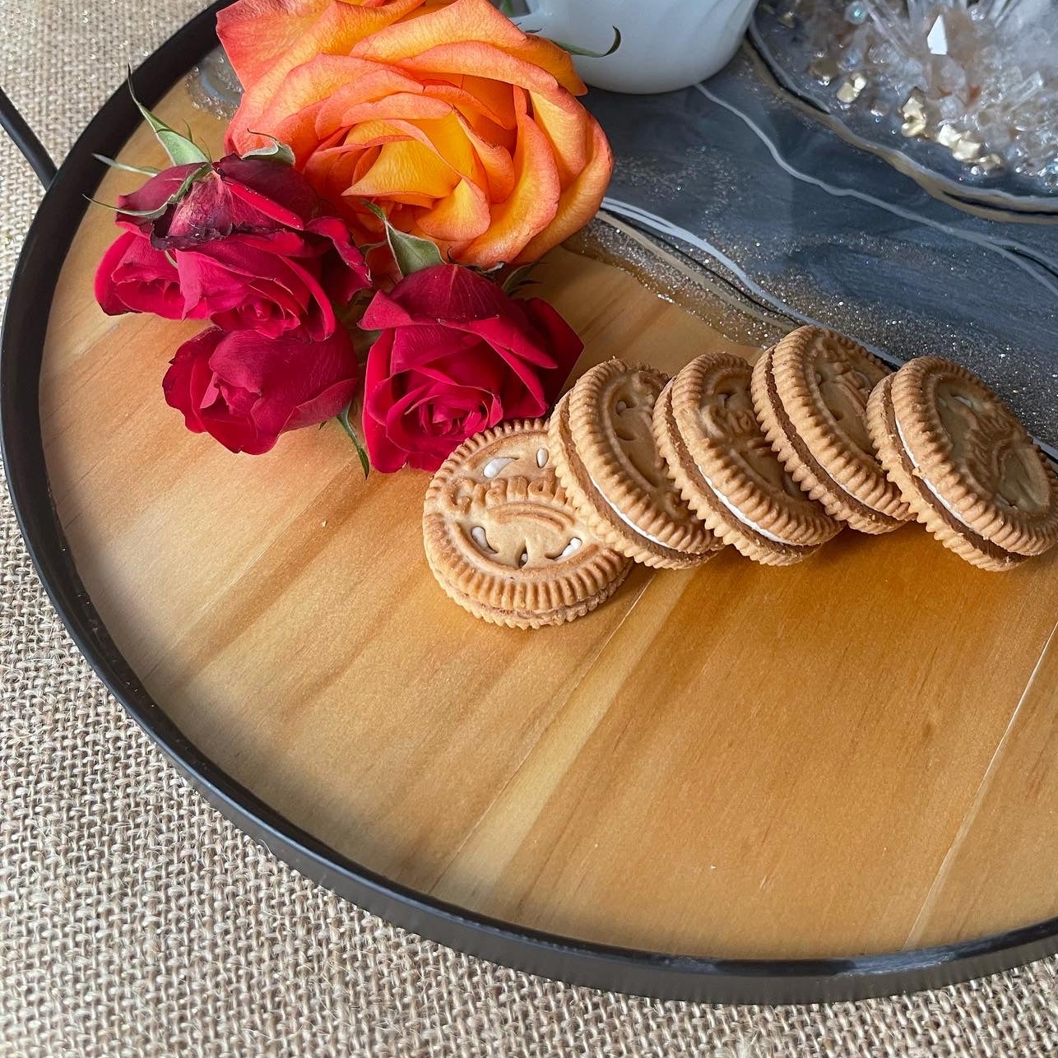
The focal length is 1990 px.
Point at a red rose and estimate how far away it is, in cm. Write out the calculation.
Position in the image: (240, 249)
Endpoints: (118, 220), (368, 276)
Apparent size = √((368 − 118)² + (276 − 220)²) = 256 px
True size ≈ 4.8 cm
Distance = focal length × true size / apparent size = 1990 × 4.8 / 256 = 37.3 cm
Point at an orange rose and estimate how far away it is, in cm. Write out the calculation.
Position in the image: (416, 103)
Endpoints: (238, 2), (594, 209)
Apparent size = √((594 − 238)² + (209 − 2)²) = 412 px
True size ≈ 8.1 cm
Distance = focal length × true size / apparent size = 1990 × 8.1 / 412 = 39.1 cm
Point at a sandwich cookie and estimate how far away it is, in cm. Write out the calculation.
Position in the image: (964, 464)
Endpoints: (892, 375), (1038, 554)
Apparent size = √((1038 − 892)² + (554 − 375)²) = 231 px
True size ≈ 4.4 cm
Distance = focal length × true size / apparent size = 1990 × 4.4 / 231 = 37.9 cm
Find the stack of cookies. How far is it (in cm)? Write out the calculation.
Position in the image: (730, 473)
Endpoints: (424, 517), (1028, 438)
Apparent size = √((1028 − 424)² + (517 − 438)²) = 609 px
True size ≈ 11.6 cm
Distance = focal length × true size / apparent size = 1990 × 11.6 / 609 = 37.9 cm
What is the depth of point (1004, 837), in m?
0.353
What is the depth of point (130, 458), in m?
0.408
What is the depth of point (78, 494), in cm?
40.2
